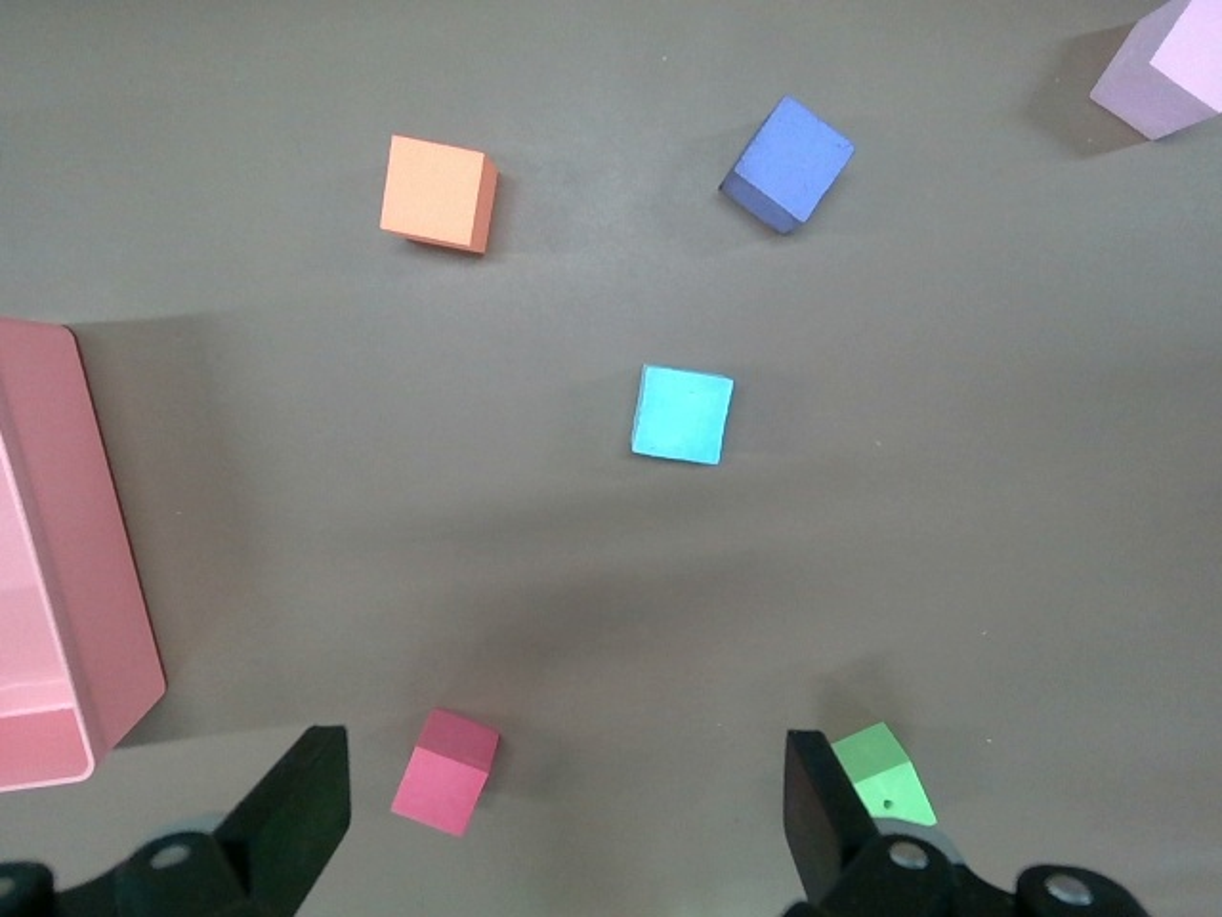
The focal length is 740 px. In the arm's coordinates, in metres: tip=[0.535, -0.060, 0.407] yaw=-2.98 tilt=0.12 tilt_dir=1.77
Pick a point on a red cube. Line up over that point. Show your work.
Red cube: pixel (447, 772)
Spot straight below the gripper: (601, 438)
Offset right in the picture ≈ -0.120 m
Offset up in the picture ≈ -0.244 m
Picture right, in the arm's axes = (cos(yaw), sin(yaw)) = (cos(-2.98), sin(-2.98)) = (-0.987, -0.161)
Picture up, in the arm's axes = (-sin(yaw), cos(yaw)) = (0.161, -0.987)
Move = offset right × picture right + offset up × picture up = -0.120 × (-0.987, -0.161) + (-0.244) × (0.161, -0.987) = (0.079, 0.260) m
Goal = tip + move = (0.535, -0.060) + (0.079, 0.260) = (0.614, 0.200) m
Distance to move = √(0.079² + 0.260²) = 0.272 m
Lined up to begin with (within 0.02 m)? 0.272 ≥ 0.02, so no
